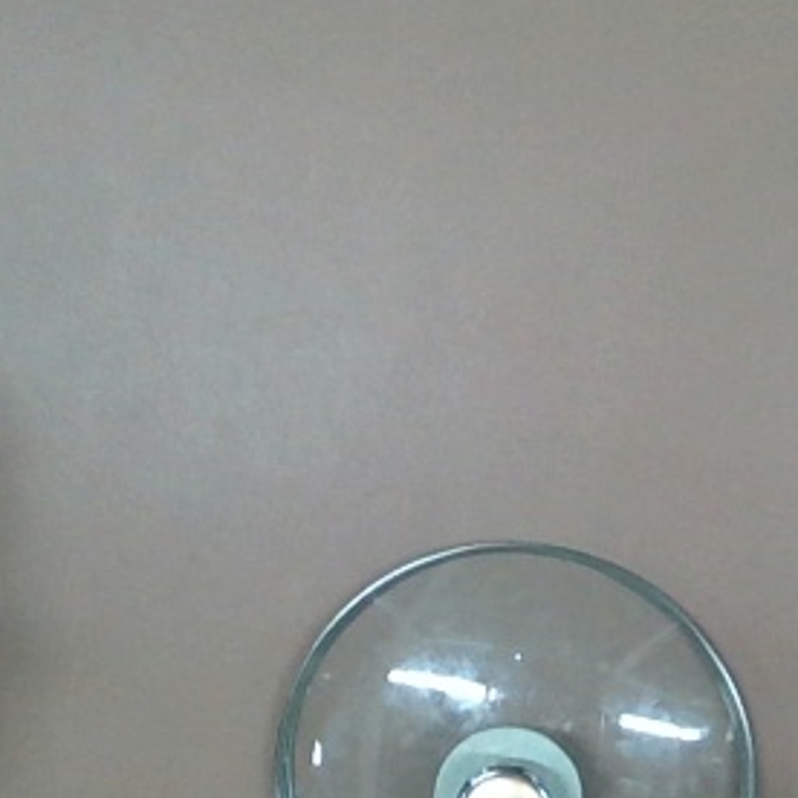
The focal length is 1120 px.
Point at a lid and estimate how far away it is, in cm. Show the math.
Location: (516, 741)
Edge pixels: (279, 779), (753, 779)
Apparent span = 753 - 279 = 474 px
Real span ≈ 24.0 cm
Distance = focal length · real span / apparent span = 1120 · 24.0 / 474 = 56.7 cm
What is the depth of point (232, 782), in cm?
57.5
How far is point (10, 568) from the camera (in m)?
0.574
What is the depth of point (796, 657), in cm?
55.9
